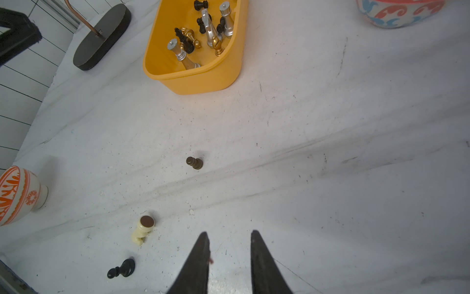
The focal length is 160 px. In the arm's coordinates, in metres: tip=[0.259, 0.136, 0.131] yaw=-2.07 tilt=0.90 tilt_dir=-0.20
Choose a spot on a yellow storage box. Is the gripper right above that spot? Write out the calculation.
Yellow storage box: at (203, 81)
Spot straight below the gripper: (263, 229)
Error right in the image ≈ -0.067 m
Error up in the image ≈ 0.188 m
Image right, in the arm's axes = (cos(yaw), sin(yaw)) = (cos(-2.07), sin(-2.07)) = (-0.479, -0.878)
Image up, in the arm's axes = (-sin(yaw), cos(yaw)) = (0.878, -0.479)
Move = error right * image right + error up * image up = -0.067 * (-0.479, -0.878) + 0.188 * (0.878, -0.479) = (0.197, -0.031) m
Goal = tip + move = (0.259, 0.136) + (0.197, -0.031) = (0.456, 0.105) m
Length of the move = sqrt(0.197^2 + (-0.031)^2) = 0.199 m
Lined up (within 0.02 m)? 0.199 >= 0.02, so no
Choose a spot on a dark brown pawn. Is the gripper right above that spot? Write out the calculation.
Dark brown pawn: at (194, 162)
Spot straight below the gripper: (263, 229)
Error right in the image ≈ -0.088 m
Error up in the image ≈ 0.081 m
Image right, in the arm's axes = (cos(yaw), sin(yaw)) = (cos(-2.07), sin(-2.07)) = (-0.479, -0.878)
Image up, in the arm's axes = (-sin(yaw), cos(yaw)) = (0.878, -0.479)
Move = error right * image right + error up * image up = -0.088 * (-0.479, -0.878) + 0.081 * (0.878, -0.479) = (0.113, 0.038) m
Goal = tip + move = (0.259, 0.136) + (0.113, 0.038) = (0.372, 0.174) m
Length of the move = sqrt(0.113^2 + 0.038^2) = 0.119 m
Lined up (within 0.02 m)? 0.119 >= 0.02, so no
